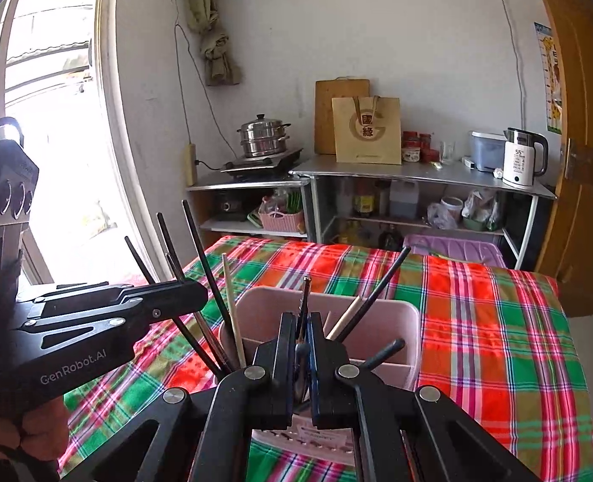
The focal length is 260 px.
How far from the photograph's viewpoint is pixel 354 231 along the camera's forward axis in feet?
4.998

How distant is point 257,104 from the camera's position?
148.6 centimetres

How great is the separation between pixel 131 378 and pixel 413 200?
136.7 cm

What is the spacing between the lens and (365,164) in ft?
3.769

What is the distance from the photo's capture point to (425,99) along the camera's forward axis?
3.660 feet

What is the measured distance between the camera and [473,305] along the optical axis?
1.109 ft

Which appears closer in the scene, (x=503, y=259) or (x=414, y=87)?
(x=503, y=259)

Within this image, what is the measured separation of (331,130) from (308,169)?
40.5 cm

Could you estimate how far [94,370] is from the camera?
0.068 metres

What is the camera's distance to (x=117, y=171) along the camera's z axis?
106.5 cm

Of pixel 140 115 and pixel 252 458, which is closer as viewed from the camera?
pixel 252 458

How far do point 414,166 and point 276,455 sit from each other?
1.191 m

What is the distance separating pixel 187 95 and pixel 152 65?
298mm

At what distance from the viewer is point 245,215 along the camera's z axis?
145.2 cm

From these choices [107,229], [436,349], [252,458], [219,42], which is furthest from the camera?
[107,229]

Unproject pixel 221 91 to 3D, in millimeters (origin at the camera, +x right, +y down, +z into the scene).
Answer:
(-491, -990, 1469)

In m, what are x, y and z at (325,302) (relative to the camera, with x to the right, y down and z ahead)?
(0.024, 0.052, 0.215)

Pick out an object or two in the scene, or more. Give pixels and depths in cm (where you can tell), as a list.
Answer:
- thin dark metal utensil (304, 302)
- window (46, 99)
- plaid cloth (490, 331): 28.5 cm
- pink divided utensil holder (380, 310): 19.8 cm
